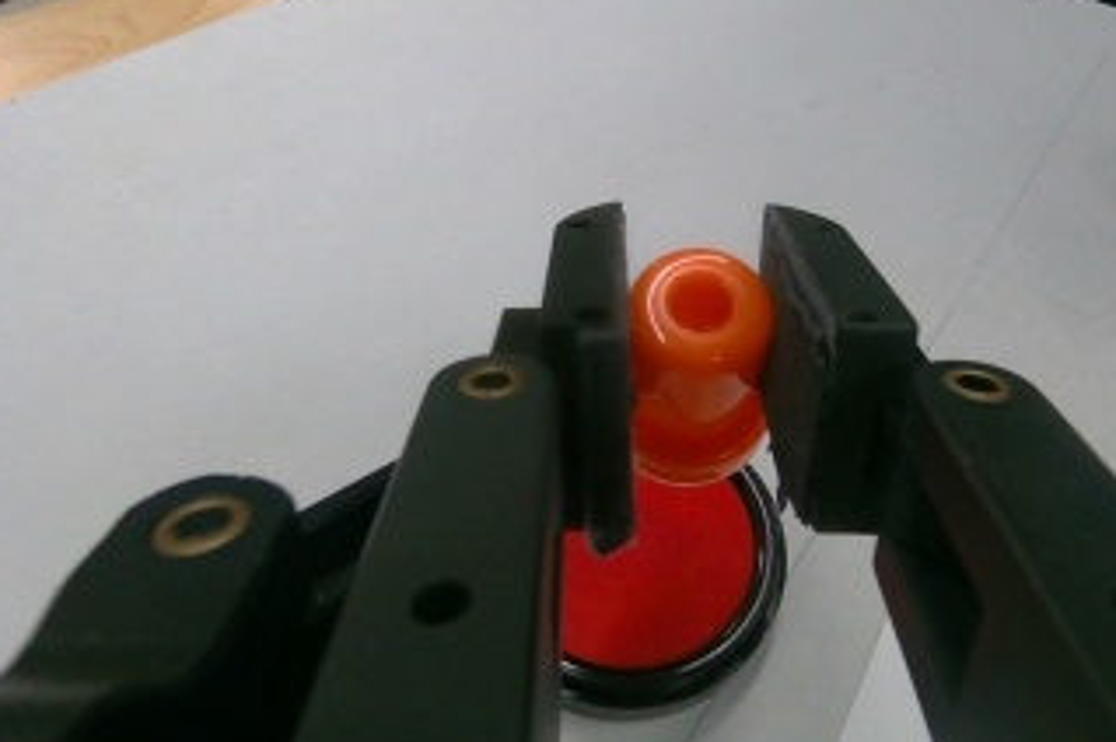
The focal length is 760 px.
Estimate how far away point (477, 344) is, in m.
0.206
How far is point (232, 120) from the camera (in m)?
0.259
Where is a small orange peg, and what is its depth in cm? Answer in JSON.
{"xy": [697, 299], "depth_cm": 10.4}
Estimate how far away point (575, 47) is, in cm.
31.1
